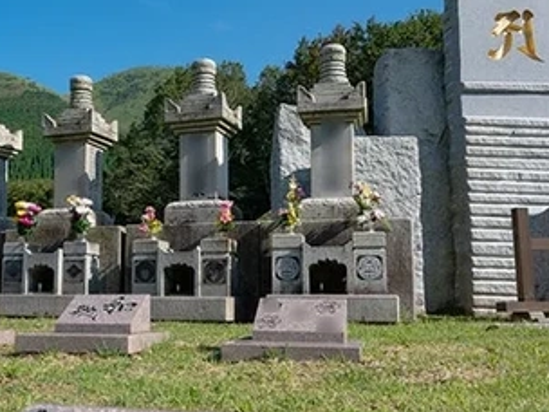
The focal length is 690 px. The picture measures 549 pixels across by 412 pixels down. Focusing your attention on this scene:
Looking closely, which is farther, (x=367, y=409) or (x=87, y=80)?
(x=87, y=80)

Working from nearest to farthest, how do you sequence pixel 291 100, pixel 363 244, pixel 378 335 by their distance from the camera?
pixel 378 335
pixel 363 244
pixel 291 100

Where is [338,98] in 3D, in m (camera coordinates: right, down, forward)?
(0.98, -1.75, 11.75)

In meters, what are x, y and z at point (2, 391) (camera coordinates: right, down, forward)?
(-1.78, 1.22, 4.24)

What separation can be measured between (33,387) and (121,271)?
7.19 metres

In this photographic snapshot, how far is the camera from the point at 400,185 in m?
14.4

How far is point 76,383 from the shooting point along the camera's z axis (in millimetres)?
4468

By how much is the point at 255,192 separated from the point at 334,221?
15250 millimetres

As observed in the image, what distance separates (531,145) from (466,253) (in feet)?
8.36

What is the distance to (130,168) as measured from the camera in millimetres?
30557

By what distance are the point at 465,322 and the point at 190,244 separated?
4251mm

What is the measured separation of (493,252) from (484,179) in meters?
1.45

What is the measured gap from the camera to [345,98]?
11.7m

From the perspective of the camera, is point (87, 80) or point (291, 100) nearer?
point (87, 80)

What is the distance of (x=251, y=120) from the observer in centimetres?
2916

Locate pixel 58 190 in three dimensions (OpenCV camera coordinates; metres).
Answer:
(-4.11, -0.30, 12.60)

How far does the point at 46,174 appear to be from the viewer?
6674cm

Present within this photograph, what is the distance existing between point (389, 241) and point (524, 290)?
2083mm

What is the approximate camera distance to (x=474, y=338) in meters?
7.75

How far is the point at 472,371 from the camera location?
5.38 metres

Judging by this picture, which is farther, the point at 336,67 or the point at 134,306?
the point at 336,67

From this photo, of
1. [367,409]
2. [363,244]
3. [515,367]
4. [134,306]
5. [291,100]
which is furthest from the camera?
[291,100]

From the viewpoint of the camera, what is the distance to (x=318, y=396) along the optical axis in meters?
4.21
